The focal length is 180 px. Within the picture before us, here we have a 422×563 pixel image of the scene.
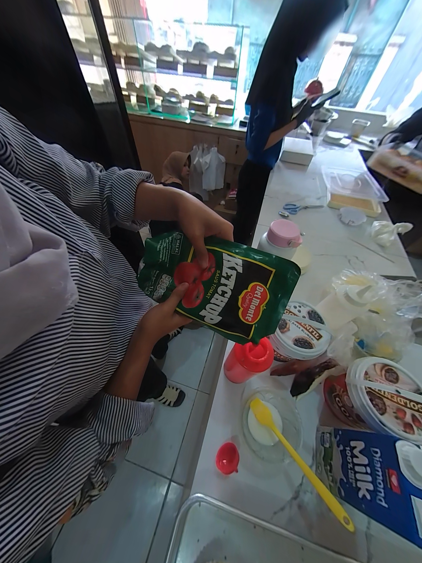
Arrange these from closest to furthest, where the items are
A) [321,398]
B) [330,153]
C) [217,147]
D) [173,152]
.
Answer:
[321,398], [330,153], [217,147], [173,152]

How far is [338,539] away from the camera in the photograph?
292 millimetres

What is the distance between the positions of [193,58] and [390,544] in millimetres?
2328

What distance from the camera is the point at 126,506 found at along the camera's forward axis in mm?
840

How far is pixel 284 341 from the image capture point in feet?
1.185

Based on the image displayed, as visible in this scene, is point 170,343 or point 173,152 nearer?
point 170,343

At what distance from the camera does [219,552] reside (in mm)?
285

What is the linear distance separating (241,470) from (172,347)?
37.38 inches

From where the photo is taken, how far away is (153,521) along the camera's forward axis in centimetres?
80.8

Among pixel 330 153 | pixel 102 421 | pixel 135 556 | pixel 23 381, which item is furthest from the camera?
pixel 330 153

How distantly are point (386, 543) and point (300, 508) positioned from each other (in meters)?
0.138

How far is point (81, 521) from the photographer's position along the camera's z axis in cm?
79.3

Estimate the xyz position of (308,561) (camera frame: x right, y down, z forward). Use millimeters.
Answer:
(156, 447, 283)

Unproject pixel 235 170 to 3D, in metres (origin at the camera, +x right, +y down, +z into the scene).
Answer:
(0.222, -1.008, 1.619)

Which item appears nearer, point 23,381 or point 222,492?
point 23,381

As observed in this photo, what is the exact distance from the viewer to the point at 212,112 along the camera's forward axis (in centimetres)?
158.4

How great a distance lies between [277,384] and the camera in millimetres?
428

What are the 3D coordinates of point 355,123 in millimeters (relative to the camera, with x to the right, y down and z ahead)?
(1121, -1225, 1375)

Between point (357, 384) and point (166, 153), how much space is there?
7.124ft

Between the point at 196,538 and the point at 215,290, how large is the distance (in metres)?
0.410

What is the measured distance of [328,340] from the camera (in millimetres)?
365

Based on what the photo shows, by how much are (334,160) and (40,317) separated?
5.789 feet

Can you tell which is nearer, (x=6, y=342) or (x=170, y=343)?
(x=6, y=342)
